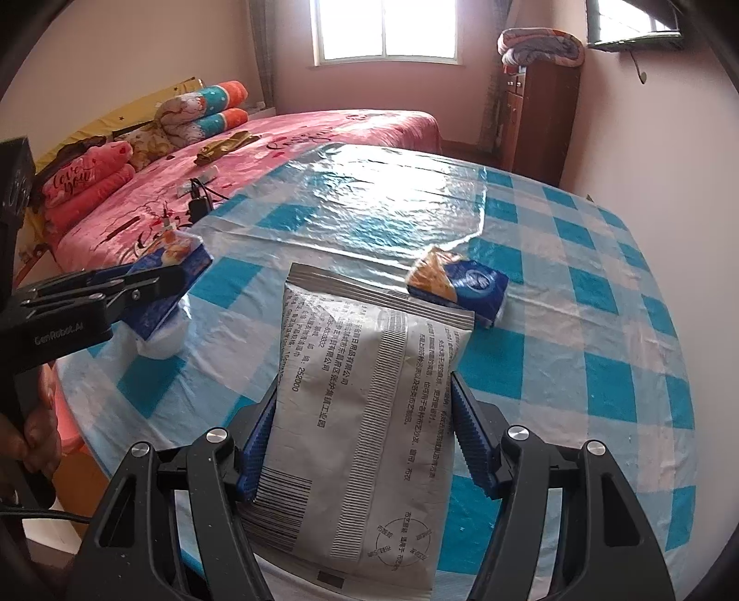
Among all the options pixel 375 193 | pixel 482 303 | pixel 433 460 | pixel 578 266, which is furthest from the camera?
pixel 375 193

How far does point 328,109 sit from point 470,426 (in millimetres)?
3071

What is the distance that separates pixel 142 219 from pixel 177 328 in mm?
792

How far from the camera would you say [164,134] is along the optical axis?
1341 mm

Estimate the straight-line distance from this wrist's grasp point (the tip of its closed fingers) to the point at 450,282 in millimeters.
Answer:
109

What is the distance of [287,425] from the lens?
86 mm

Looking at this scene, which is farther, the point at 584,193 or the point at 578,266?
the point at 584,193

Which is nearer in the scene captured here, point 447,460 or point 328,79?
point 447,460

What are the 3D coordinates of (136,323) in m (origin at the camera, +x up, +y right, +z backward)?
(-0.010, -0.136, -0.123)

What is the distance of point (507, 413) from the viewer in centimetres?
15.1

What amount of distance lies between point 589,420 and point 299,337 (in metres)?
0.19

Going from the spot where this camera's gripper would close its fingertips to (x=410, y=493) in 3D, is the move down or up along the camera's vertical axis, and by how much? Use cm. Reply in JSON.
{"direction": "down", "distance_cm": 2.8}

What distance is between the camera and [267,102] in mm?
2328

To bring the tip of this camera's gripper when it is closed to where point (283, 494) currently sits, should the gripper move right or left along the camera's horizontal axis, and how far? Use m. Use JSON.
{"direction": "left", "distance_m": 0.029}

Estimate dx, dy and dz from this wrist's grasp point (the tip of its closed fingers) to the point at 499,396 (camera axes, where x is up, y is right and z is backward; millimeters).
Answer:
(-20, 79, -30)

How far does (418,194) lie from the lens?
1.097 feet

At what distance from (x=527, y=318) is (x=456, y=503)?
5.79 inches

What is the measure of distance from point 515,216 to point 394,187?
16.0 centimetres

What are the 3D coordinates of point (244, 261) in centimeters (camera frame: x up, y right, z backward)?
(4.3, -12.2, -25.0)

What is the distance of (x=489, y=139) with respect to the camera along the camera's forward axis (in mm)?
2036

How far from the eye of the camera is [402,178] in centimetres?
36.8

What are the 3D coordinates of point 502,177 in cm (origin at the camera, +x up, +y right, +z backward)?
(20.7, 21.1, -39.0)

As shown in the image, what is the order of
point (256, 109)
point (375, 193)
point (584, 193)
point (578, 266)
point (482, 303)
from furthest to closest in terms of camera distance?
point (256, 109)
point (584, 193)
point (375, 193)
point (578, 266)
point (482, 303)

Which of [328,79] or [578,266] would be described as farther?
[328,79]

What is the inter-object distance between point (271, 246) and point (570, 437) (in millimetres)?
296

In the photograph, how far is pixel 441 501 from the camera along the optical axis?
8.3cm

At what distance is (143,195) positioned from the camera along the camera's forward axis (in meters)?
0.83
